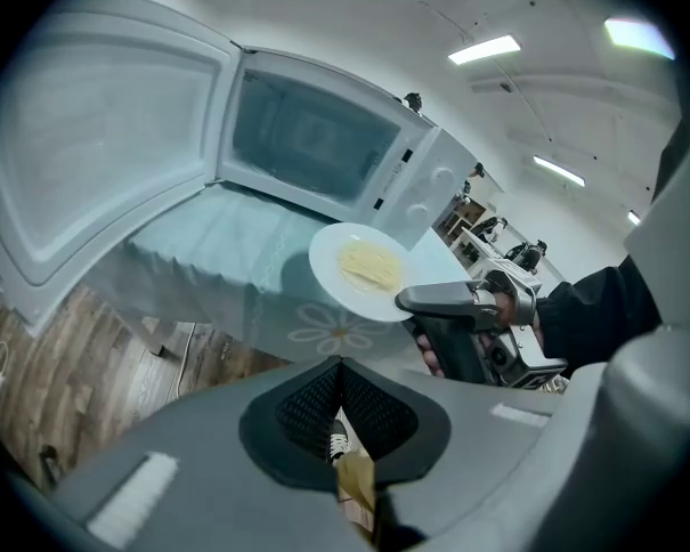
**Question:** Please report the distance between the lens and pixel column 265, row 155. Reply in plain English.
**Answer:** The depth of pixel column 265, row 155 is 11.8 in.

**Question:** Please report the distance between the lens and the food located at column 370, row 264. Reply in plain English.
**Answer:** The depth of the food located at column 370, row 264 is 8.4 in.

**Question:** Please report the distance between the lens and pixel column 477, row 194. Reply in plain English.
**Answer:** The depth of pixel column 477, row 194 is 162.4 in.

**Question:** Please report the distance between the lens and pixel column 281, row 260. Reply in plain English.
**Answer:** The depth of pixel column 281, row 260 is 8.8 in.

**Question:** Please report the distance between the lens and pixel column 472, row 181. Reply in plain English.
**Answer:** The depth of pixel column 472, row 181 is 155.3 in.

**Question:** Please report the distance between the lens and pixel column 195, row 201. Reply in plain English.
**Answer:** The depth of pixel column 195, row 201 is 8.4 in.

